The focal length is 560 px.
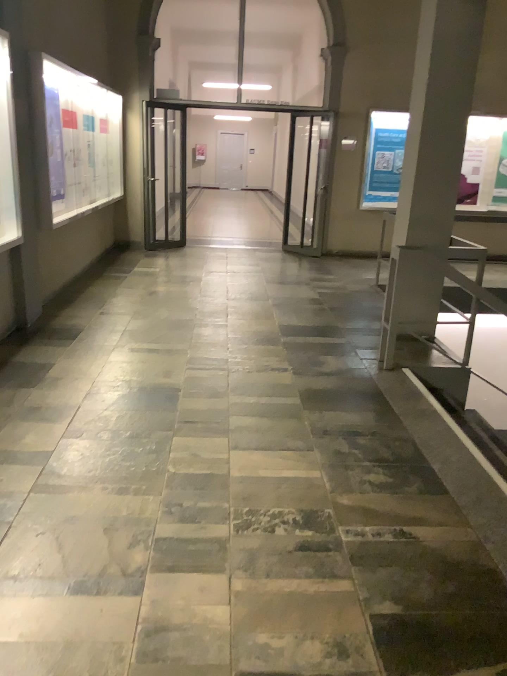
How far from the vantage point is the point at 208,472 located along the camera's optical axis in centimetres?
272

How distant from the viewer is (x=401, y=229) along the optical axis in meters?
4.67

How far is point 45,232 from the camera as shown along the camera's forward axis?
16.1 ft

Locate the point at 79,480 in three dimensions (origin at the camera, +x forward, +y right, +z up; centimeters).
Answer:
(260, -80, -70)

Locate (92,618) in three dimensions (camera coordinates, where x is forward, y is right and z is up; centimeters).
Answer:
(184, -53, -94)

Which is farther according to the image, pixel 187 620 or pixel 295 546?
pixel 295 546

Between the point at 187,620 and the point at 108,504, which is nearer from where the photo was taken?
the point at 187,620

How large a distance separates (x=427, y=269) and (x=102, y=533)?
3.45m

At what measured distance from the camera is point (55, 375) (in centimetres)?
380

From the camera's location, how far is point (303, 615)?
190 centimetres

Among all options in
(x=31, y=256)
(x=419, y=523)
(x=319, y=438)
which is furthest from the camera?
(x=31, y=256)

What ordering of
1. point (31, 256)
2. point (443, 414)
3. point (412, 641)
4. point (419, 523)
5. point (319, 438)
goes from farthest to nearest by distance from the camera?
point (31, 256) → point (443, 414) → point (319, 438) → point (419, 523) → point (412, 641)

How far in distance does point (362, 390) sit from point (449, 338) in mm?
1401

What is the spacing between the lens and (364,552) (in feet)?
7.30

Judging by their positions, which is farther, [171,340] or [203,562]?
[171,340]

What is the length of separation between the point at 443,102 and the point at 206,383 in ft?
9.47

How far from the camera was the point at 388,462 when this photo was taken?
2.92 meters

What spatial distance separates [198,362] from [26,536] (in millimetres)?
2093

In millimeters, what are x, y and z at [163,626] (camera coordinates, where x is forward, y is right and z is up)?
(1823, -289, -961)

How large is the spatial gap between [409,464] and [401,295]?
6.88 ft

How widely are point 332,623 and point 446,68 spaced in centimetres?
411

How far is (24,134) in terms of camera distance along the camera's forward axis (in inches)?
169

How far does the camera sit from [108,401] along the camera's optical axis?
3439 millimetres
